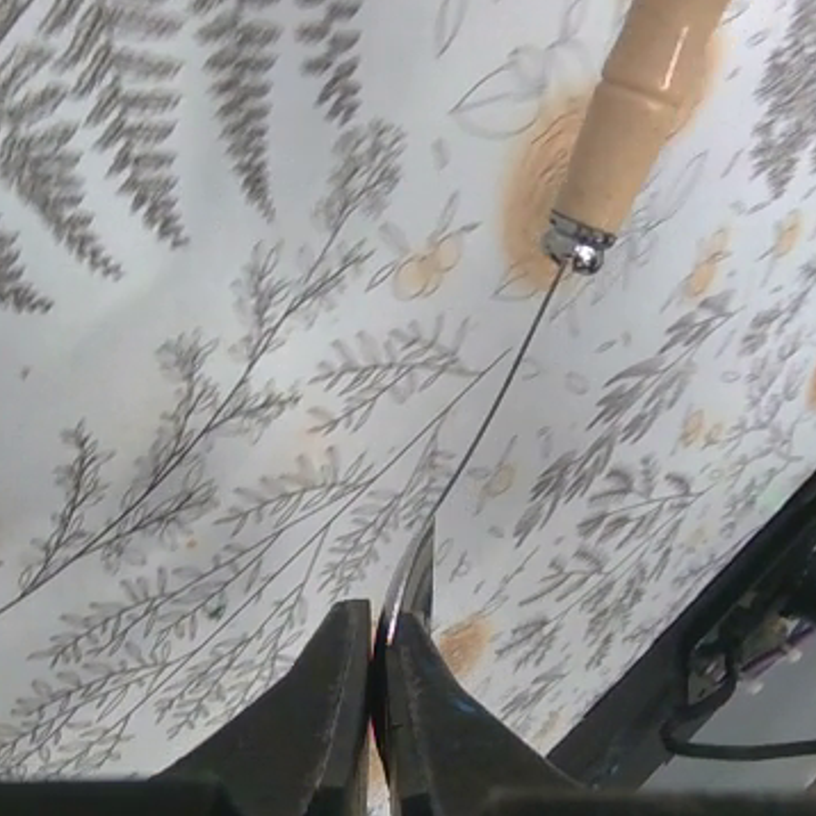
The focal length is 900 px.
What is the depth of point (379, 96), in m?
0.162
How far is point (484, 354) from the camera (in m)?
0.219
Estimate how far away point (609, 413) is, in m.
0.271
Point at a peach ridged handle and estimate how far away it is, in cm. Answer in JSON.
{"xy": [655, 71], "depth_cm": 10.2}
